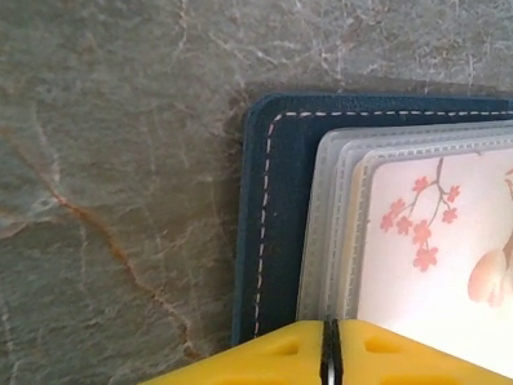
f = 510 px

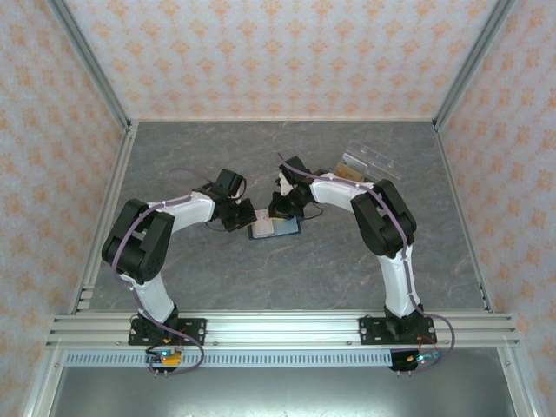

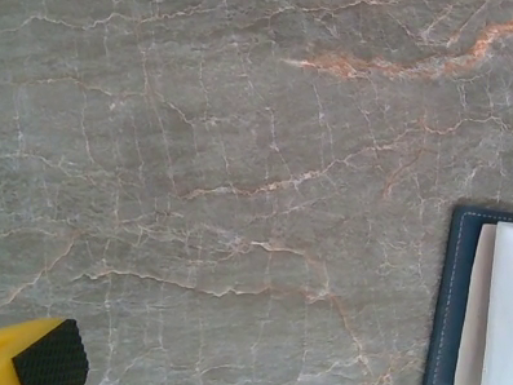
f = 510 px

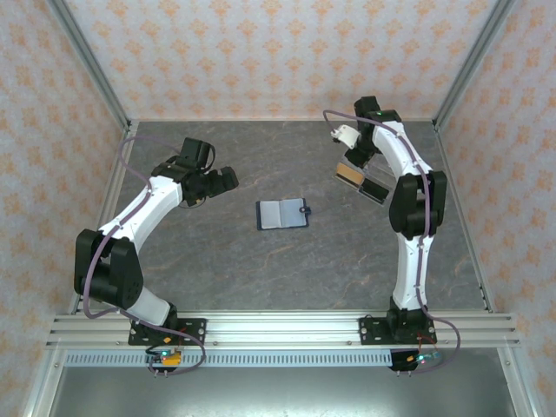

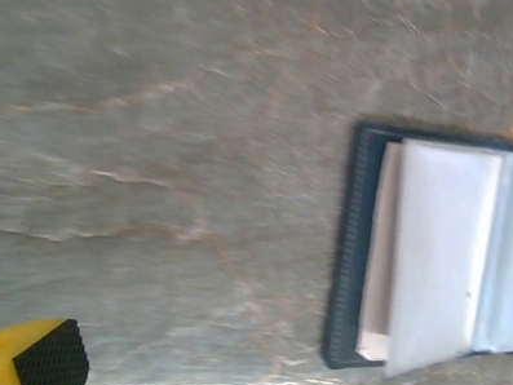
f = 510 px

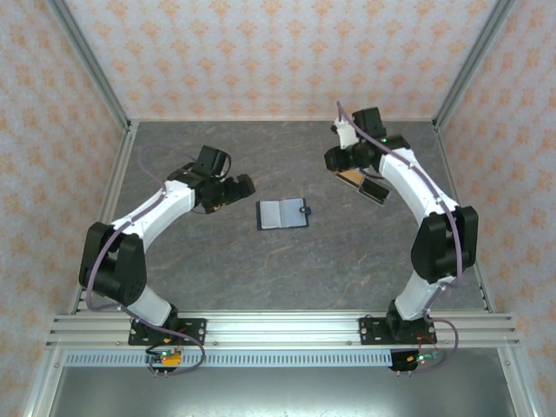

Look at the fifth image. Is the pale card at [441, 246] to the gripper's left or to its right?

For alignment with the pale card at [441, 246], the direction of travel is right.

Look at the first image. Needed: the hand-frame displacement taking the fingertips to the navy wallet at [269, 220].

The gripper-frame move from the fingertips to the navy wallet at [269, 220] is 1.0 cm left, 2.5 cm up and 0.2 cm forward.

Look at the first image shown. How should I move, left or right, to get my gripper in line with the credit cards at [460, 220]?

To reach the credit cards at [460, 220], the hand has to go right.

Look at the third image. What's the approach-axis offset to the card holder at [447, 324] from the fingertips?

The axial distance from the jaws to the card holder at [447, 324] is 11.5 cm.

